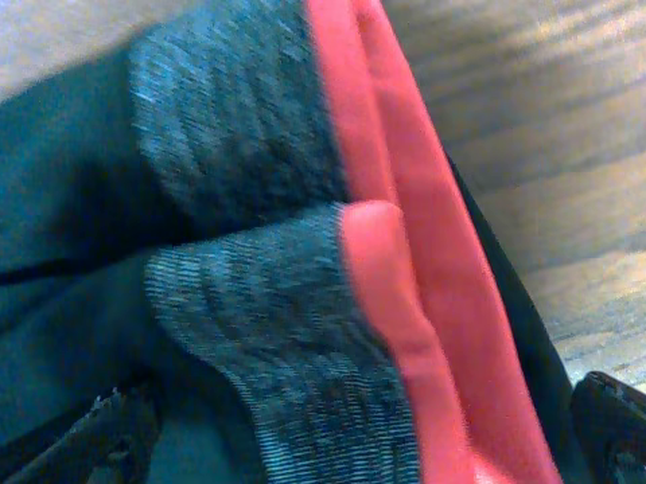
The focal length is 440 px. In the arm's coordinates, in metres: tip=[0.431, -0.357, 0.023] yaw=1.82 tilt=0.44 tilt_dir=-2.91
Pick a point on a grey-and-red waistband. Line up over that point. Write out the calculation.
Grey-and-red waistband: pixel (272, 309)
Going straight down, the gripper lands at: (366, 396)
Gap right in the picture ≈ -0.017 m
Gap up in the picture ≈ 0.022 m
Picture right, in the arm's axes = (cos(yaw), sin(yaw)) = (cos(1.82), sin(1.82)) = (-0.247, 0.969)
Picture up, in the arm's axes = (-sin(yaw), cos(yaw)) = (-0.969, -0.247)
Move = gap right × picture right + gap up × picture up = -0.017 × (-0.247, 0.969) + 0.022 × (-0.969, -0.247) = (-0.017, -0.022) m
New position = tip + move = (0.431, -0.357) + (-0.017, -0.022) = (0.414, -0.379) m
Length of the move = √((-0.017)² + (-0.022)²) = 0.028 m
Already lined up (within 0.02 m)? 0.028 ≥ 0.02, so no
